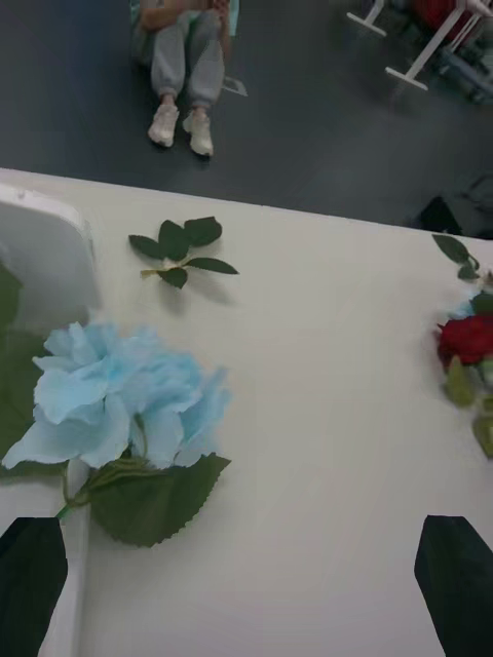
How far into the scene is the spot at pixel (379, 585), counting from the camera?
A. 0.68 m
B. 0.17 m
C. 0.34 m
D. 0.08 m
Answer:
C
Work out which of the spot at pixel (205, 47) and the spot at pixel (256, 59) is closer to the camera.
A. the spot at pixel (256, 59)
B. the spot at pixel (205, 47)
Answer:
B
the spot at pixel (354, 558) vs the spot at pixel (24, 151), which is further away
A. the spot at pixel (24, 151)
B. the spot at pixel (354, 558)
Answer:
A
